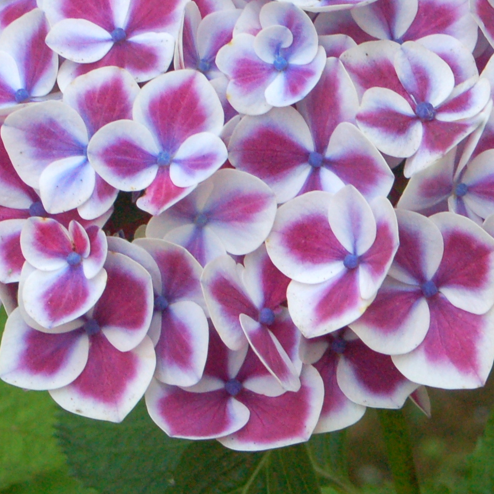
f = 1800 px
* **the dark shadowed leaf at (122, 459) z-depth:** 42.3 centimeters.
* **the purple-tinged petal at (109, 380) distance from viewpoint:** 34.6 centimeters.
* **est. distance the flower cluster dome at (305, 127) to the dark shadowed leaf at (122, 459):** 11.7 centimeters.
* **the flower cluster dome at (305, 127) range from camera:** 34.8 centimeters.
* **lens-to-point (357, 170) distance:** 34.7 centimeters.
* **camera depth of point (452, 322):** 34.7 centimeters.
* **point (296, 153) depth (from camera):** 35.0 centimeters.
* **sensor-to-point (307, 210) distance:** 34.3 centimeters.
